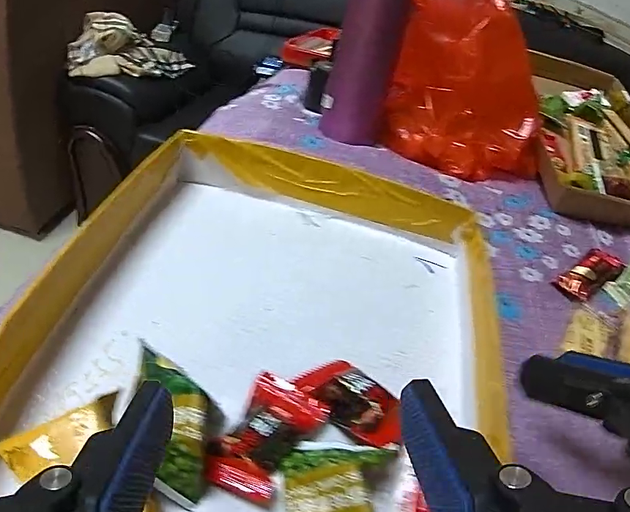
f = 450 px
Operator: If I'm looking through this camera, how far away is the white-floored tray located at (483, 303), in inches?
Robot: 10.2
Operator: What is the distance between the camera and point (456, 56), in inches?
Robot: 16.4
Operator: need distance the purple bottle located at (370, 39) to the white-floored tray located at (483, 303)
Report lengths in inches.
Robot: 10.9
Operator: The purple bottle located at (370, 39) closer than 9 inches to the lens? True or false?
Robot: False
